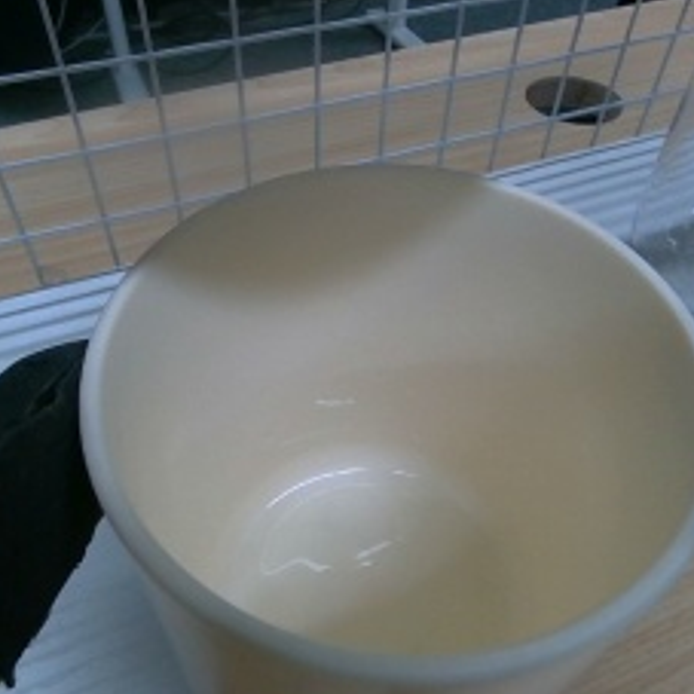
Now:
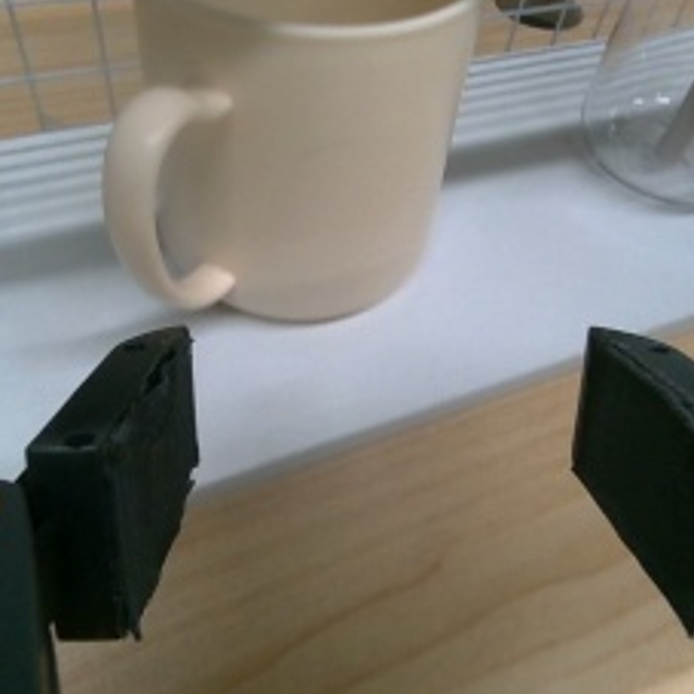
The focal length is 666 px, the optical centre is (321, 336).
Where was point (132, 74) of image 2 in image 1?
[142, 210]
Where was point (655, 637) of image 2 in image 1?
out of view
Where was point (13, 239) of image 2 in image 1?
hidden
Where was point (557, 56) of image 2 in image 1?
[602, 158]
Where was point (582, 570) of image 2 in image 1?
out of view
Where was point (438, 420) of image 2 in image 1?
hidden
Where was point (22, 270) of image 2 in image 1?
hidden
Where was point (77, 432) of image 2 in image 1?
on the gripper
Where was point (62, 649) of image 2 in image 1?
out of view
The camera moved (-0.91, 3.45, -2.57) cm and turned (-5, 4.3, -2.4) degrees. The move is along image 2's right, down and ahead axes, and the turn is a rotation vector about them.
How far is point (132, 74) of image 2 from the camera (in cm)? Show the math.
Match in image 1: (142, 210)
Lens distortion: small
Corrected for the turn = (142, 210) rotated by (5, -4.3, 2.4) degrees = (90, 136)
Disparity in y = 136 - 74 = 62 px
Pixels from centre = 136 - 336 = -200 px
Depth = (focal length * move down - pixels from centre * move ahead) / disparity = (666 * 3.45 - (-200) * (-2.57)) / 62 = (2297.7 - 514) / 62 = 1783.7 / 62 = 28.8 cm
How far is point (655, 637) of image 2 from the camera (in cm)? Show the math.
Match in image 1: out of view, so can't triangulate
Depth ≈ 16.9 cm
